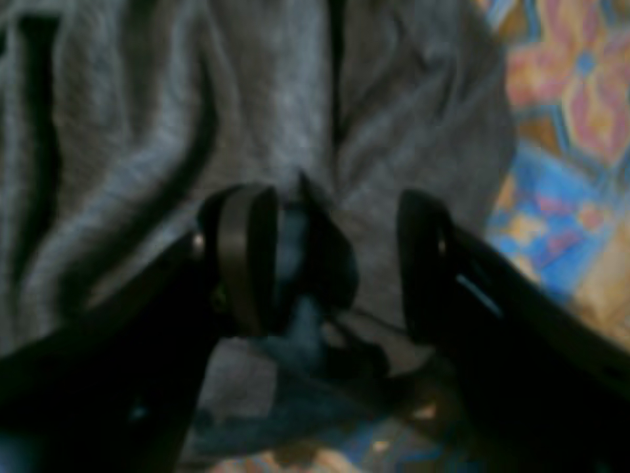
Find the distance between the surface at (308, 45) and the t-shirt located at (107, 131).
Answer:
Roughly 4.1 inches.
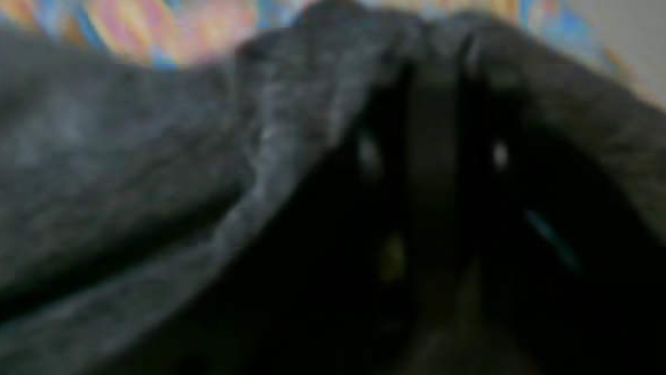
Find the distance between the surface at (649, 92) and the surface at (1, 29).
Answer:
Roughly 9.8 inches.
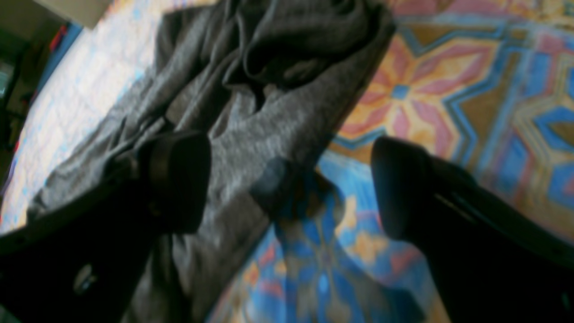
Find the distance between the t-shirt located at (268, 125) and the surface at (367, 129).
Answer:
Roughly 2.2 inches.
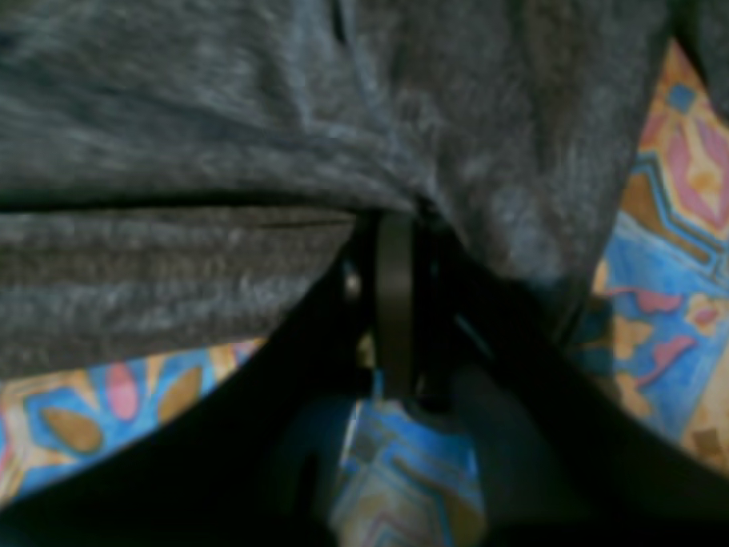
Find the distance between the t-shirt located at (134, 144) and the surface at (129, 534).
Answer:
Roughly 4.0 inches.
